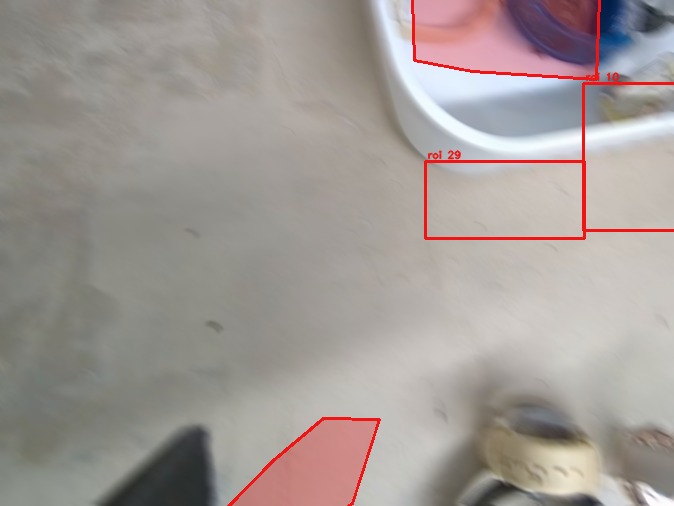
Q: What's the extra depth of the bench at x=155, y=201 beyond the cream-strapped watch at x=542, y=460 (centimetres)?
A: 6.3 cm
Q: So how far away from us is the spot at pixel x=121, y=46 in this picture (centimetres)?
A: 24.3 cm
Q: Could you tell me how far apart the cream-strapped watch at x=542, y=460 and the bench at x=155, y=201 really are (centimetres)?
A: 18.2 cm
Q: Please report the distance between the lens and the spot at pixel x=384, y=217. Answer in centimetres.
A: 23.2 cm
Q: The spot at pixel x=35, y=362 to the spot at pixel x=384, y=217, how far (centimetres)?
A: 14.1 cm
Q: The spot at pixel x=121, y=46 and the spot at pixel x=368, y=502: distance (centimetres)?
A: 21.6 cm
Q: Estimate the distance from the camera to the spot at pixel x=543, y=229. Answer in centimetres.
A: 23.3 cm
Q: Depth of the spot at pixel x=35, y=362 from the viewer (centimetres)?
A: 22.2 cm
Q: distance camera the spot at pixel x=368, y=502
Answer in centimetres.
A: 21.4 cm
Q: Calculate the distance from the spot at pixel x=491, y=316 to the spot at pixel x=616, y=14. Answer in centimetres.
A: 16.2 cm
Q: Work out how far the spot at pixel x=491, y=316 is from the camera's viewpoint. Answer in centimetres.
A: 22.6 cm
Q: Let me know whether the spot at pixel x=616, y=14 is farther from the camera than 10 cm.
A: yes
